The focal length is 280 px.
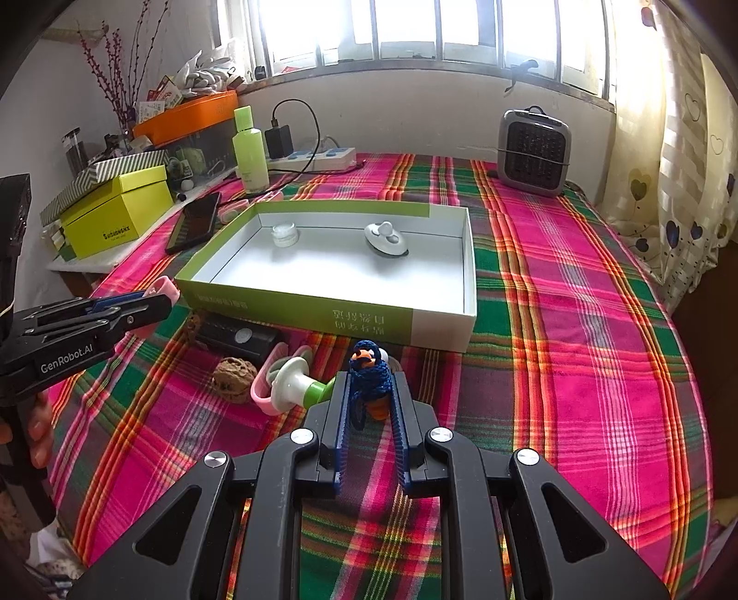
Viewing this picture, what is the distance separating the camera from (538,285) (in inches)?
8.59

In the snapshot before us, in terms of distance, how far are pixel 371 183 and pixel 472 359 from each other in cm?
32.8

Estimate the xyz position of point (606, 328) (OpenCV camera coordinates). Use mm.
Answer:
(205, 16, 178)

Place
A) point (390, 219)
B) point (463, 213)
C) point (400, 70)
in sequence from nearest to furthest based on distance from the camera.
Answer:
1. point (463, 213)
2. point (390, 219)
3. point (400, 70)

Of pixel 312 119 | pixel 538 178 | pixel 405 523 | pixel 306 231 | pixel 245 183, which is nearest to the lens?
pixel 405 523

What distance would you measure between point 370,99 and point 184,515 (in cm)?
71.2

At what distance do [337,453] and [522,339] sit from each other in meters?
0.165

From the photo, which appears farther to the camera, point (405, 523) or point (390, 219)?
point (390, 219)

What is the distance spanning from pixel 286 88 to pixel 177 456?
0.752 m

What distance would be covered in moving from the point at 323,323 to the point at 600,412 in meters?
0.203

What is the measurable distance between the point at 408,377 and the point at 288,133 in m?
0.543

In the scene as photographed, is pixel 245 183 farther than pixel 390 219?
Yes

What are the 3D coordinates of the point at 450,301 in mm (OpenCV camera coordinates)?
(65, -7, 213)

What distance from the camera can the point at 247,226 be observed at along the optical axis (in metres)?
0.298

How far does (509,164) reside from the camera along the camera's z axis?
359mm

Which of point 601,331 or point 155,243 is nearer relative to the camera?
point 601,331

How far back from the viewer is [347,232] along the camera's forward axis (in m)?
0.294

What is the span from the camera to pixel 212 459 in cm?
6.2

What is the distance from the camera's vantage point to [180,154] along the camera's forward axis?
0.493m

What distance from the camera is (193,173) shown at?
0.534 metres

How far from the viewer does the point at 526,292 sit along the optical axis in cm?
21.5

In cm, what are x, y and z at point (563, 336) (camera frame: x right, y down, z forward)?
(15.1, 2.0, 17.9)

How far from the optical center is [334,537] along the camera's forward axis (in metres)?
0.107
